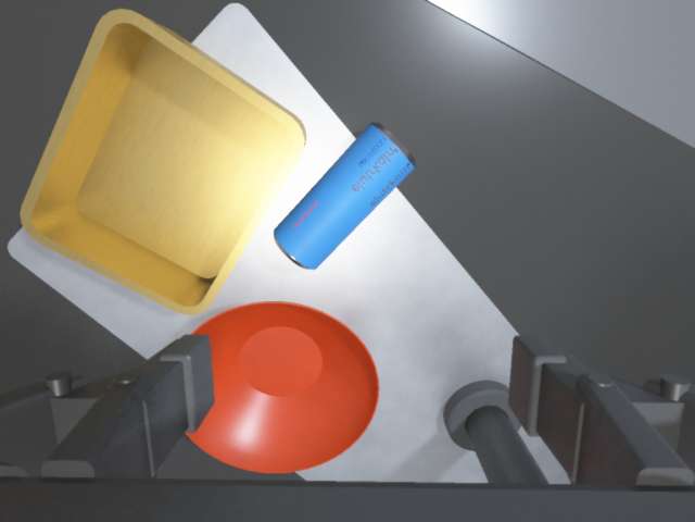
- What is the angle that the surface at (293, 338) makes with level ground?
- 0 degrees.
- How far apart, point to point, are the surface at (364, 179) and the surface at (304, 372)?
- 9.1 in.
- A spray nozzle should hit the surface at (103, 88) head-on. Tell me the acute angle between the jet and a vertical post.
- 90 degrees.
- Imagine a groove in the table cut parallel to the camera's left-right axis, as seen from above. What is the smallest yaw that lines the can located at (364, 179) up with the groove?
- 47 degrees.
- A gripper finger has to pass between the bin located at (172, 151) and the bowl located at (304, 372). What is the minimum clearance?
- 0.4 in.
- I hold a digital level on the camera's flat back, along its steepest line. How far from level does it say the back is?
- 21 degrees.
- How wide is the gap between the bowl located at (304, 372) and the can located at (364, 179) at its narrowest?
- 1.2 in.
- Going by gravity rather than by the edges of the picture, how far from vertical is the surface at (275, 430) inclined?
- 50 degrees.
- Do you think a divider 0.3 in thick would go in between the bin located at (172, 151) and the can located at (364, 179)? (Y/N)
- Y.
